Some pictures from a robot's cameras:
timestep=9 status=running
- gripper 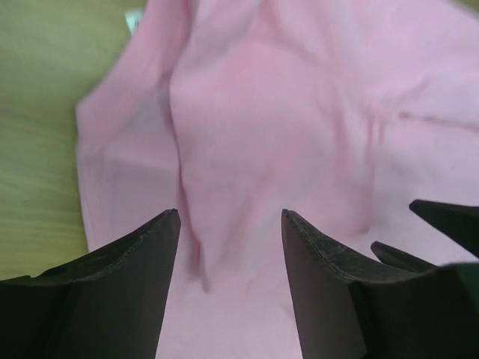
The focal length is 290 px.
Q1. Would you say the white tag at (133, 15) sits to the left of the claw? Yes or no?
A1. yes

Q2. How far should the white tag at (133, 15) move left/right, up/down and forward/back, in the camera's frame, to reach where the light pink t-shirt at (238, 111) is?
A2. right 62 millimeters, down 48 millimeters, forward 40 millimeters

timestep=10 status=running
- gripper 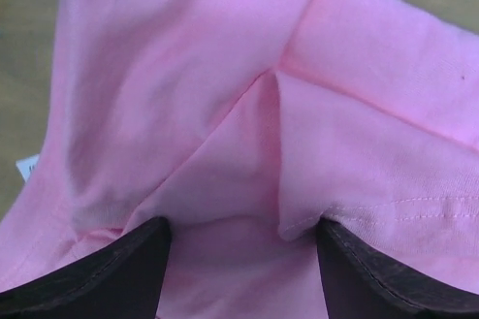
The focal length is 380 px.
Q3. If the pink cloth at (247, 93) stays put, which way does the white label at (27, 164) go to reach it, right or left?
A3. right

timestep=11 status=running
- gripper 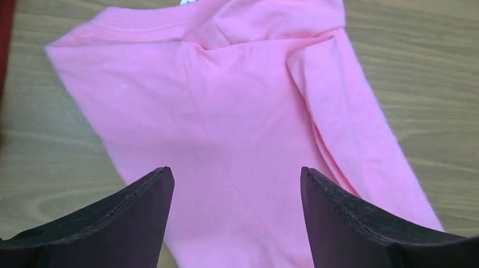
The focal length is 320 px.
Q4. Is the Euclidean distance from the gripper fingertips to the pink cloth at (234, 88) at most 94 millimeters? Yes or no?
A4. no

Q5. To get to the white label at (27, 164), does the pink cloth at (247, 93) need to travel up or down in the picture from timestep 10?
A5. down

